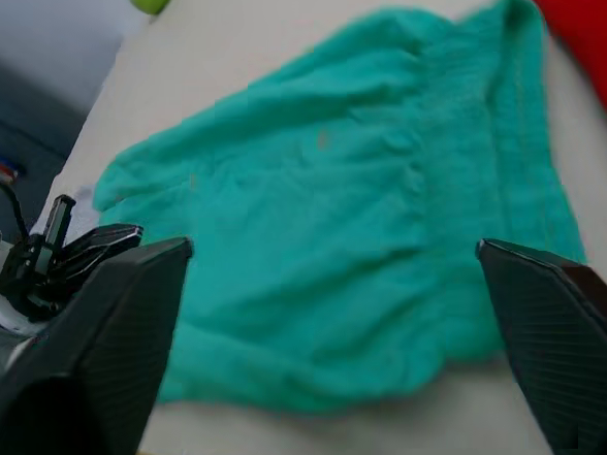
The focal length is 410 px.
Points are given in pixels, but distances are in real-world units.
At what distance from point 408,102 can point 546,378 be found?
15.6 cm

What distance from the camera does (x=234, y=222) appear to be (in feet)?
0.823

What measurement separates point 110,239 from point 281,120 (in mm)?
134

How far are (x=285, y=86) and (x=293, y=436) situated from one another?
0.195 metres

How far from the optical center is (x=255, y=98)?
26.6cm

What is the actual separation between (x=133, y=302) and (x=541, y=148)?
0.468ft

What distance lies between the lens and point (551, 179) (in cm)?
13.6

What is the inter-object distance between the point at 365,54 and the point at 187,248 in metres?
0.181

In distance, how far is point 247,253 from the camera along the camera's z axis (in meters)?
0.228

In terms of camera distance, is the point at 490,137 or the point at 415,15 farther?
the point at 415,15

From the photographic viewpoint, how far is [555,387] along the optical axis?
0.227 feet

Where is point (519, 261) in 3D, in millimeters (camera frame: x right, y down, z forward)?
(44, 7, 81)

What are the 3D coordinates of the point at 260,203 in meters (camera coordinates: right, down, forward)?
(-0.025, -0.014, 0.240)

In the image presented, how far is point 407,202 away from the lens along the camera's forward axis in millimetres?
170

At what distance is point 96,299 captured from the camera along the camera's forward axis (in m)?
0.064

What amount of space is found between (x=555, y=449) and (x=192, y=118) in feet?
0.992

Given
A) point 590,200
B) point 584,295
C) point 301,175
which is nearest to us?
point 584,295

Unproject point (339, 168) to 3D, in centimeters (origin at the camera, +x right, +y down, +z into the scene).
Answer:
(1.8, -3.0, 20.8)

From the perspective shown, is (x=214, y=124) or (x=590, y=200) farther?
(x=214, y=124)

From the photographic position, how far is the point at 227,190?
27.5 cm

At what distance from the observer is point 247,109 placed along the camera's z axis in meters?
0.271

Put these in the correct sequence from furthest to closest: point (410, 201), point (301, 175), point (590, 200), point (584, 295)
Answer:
point (301, 175) → point (410, 201) → point (590, 200) → point (584, 295)

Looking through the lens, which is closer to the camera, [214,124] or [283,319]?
[283,319]
